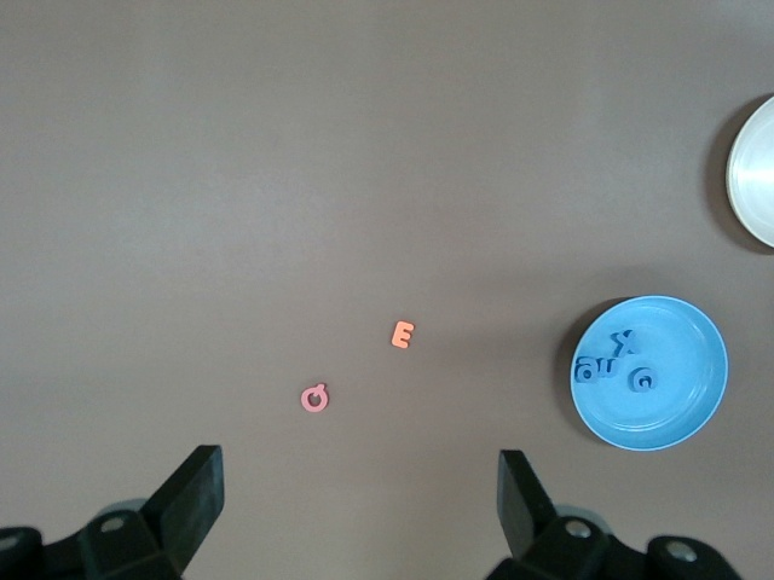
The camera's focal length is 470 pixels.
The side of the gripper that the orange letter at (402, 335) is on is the right.
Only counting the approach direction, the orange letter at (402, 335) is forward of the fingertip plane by forty-two centimetres.
